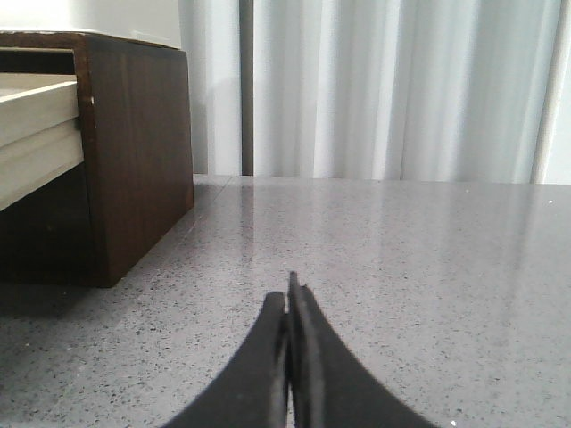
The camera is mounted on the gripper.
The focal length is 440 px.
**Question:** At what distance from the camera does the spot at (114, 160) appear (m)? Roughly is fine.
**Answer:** Approx. 0.38 meters.

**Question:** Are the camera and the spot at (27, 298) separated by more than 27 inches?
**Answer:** Nope.

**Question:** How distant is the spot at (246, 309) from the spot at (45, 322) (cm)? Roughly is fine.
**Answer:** Approx. 15 centimeters.

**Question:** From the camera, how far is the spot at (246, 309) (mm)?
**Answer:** Approx. 355 millimeters.

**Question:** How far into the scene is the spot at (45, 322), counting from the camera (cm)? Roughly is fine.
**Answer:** Approx. 33 centimeters.

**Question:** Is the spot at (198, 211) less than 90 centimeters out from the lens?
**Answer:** Yep.

